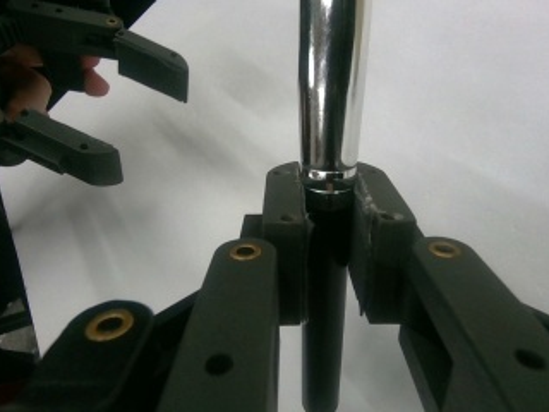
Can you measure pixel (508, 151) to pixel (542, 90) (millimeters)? about 32 millimeters
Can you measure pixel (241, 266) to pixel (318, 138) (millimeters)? about 36 millimeters
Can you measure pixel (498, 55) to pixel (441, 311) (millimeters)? about 158 millimeters
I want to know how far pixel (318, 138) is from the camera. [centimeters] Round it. about 9 centimeters
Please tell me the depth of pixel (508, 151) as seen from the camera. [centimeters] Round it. about 14 centimeters
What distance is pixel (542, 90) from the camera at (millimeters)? about 148 millimeters
